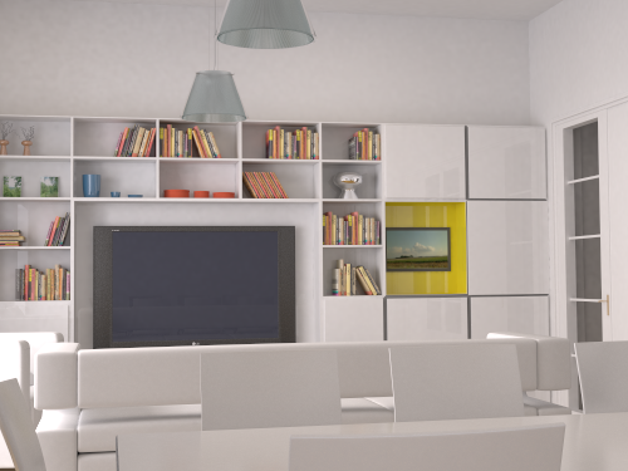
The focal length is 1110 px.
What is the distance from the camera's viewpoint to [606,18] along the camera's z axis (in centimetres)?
849

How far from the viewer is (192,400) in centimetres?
527

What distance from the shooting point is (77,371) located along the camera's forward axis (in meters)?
5.20

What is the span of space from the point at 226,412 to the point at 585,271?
6361mm

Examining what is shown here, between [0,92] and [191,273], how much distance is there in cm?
214

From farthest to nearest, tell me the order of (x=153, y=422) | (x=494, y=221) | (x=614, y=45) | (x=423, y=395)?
(x=494, y=221) → (x=614, y=45) → (x=153, y=422) → (x=423, y=395)

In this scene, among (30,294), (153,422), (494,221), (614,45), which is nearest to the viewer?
(153,422)

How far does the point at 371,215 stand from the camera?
9681mm

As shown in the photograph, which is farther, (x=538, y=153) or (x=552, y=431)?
(x=538, y=153)

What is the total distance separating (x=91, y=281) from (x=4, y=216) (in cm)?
86

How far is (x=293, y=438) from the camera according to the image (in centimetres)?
179

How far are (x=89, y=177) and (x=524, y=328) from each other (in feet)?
12.7

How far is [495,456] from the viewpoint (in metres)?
1.84

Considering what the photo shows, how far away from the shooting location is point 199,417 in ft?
17.5

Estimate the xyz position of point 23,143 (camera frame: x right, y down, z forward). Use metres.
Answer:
(-2.31, -0.73, 9.04)

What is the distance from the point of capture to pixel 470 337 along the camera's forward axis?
9507mm

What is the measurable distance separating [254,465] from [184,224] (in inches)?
266

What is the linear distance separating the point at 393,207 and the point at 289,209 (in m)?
0.92

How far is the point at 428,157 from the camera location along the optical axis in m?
9.48

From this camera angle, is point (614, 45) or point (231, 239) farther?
point (231, 239)

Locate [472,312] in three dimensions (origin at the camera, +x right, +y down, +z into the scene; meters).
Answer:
(1.36, 0.66, 9.50)

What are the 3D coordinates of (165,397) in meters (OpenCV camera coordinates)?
(-0.69, 0.75, 5.25)
